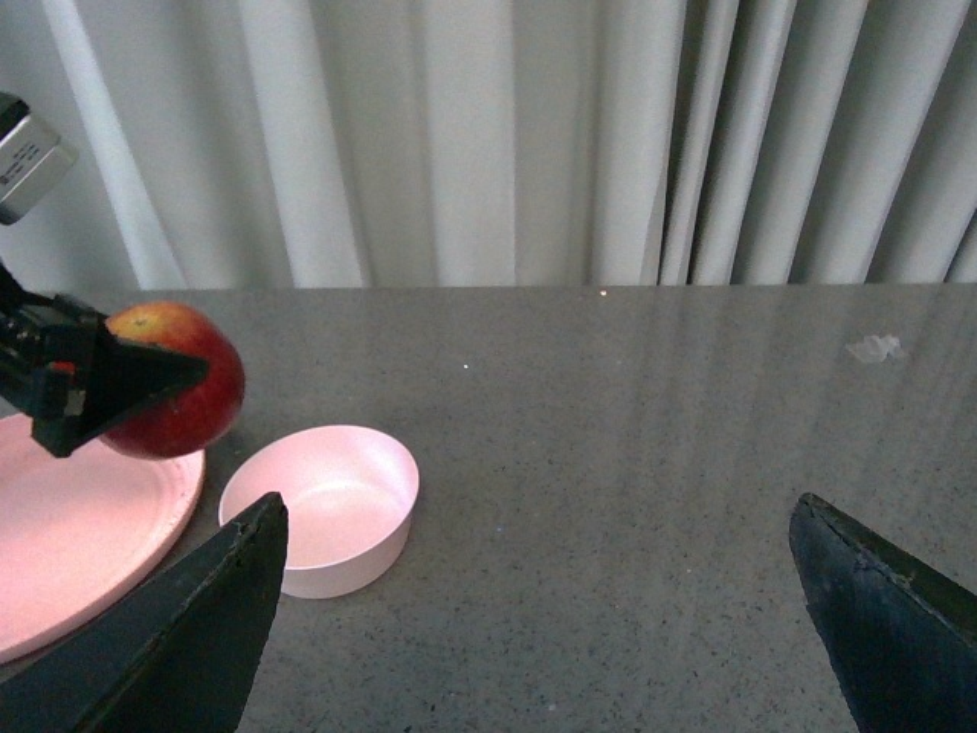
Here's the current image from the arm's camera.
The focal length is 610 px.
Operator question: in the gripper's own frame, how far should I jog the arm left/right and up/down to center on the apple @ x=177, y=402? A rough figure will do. The gripper should go 16 centimetres to the left and 9 centimetres down.
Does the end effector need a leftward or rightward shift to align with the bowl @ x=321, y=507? Confirmed: left.
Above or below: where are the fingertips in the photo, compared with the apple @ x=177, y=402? In the photo, the fingertips are below the apple @ x=177, y=402.
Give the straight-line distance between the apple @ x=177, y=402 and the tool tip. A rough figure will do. The apple @ x=177, y=402 is 25 centimetres away.
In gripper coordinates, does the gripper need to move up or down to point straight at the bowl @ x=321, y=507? In the end effector's frame, pointing straight at the bowl @ x=321, y=507 requires the gripper to move down.
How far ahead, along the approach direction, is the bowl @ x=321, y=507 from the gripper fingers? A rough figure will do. 24 centimetres in the pointing direction.
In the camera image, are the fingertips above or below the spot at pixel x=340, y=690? In the camera image, the fingertips are above the spot at pixel x=340, y=690.
